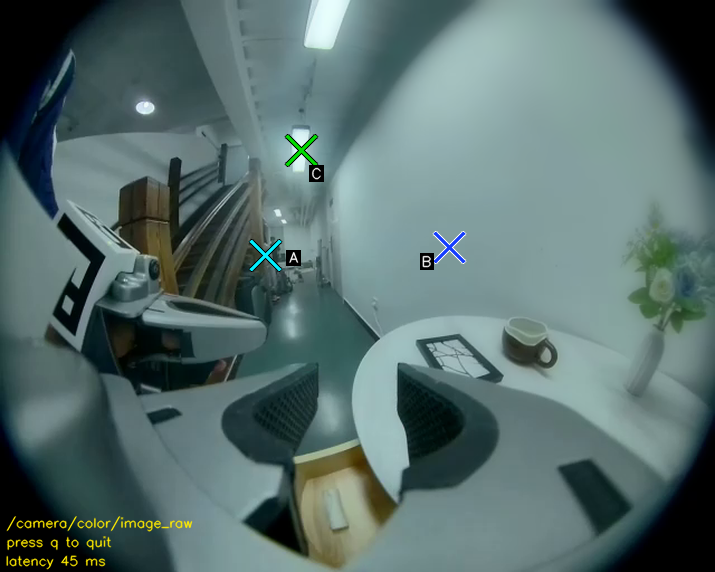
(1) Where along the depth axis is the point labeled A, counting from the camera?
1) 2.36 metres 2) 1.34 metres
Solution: 1) 2.36 metres
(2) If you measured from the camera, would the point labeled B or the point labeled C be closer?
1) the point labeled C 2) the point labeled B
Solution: 2) the point labeled B
